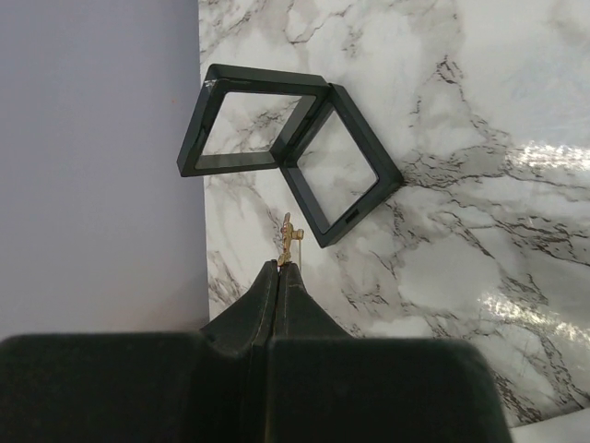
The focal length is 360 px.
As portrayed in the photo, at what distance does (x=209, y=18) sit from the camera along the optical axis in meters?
0.309

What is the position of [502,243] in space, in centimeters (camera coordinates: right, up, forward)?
(8.6, -0.7, 15.0)

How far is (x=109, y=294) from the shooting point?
14.55 inches

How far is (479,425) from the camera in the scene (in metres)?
0.029

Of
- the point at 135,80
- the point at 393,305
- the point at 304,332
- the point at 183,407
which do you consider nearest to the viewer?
the point at 183,407

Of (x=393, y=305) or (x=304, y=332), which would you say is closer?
(x=304, y=332)

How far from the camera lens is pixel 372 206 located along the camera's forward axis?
0.637 feet

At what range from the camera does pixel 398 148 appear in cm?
18.3

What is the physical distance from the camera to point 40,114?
299 millimetres

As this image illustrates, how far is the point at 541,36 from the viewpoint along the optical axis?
5.09 inches

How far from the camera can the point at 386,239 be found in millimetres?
197

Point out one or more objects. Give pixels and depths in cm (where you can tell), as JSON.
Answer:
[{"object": "brooch", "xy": [288, 240]}, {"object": "open black case", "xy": [304, 129], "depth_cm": 22.0}]

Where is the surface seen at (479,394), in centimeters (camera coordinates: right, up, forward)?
(1.5, -1.4, 3.0)

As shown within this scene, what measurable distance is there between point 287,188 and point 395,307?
0.368ft

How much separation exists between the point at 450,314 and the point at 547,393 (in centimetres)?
4.7

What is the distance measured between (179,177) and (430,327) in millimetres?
297

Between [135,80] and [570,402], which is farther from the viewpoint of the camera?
[135,80]
